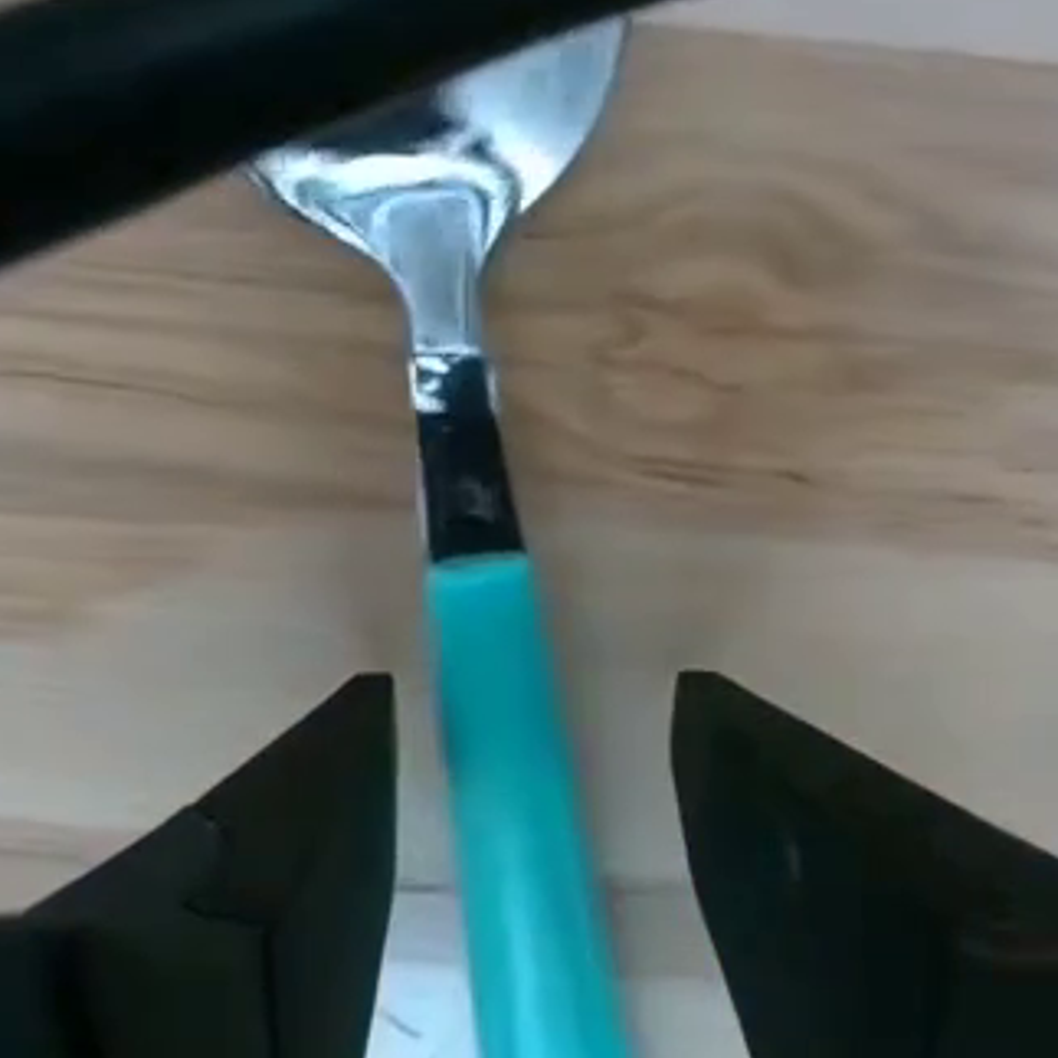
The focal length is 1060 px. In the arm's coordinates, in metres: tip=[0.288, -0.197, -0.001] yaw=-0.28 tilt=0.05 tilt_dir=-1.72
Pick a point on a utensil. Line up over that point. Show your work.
Utensil: pixel (417, 181)
Spot straight below the gripper: (548, 722)
Offset right in the image ~ -0.012 m
Offset up in the image ~ 0.053 m
Image right, in the arm's axes = (cos(yaw), sin(yaw)) = (cos(-0.28), sin(-0.28)) = (0.961, -0.276)
Image up, in the arm's axes = (-sin(yaw), cos(yaw)) = (0.276, 0.961)
Move = offset right * image right + offset up * image up = -0.012 * (0.961, -0.276) + 0.053 * (0.276, 0.961) = (0.003, 0.054) m
New position = tip + move = (0.288, -0.197) + (0.003, 0.054) = (0.291, -0.143) m
Distance to move = sqrt(0.003**2 + 0.054**2) = 0.054 m
Lined up already (within 0.02 m)? 0.054 >= 0.02, so no
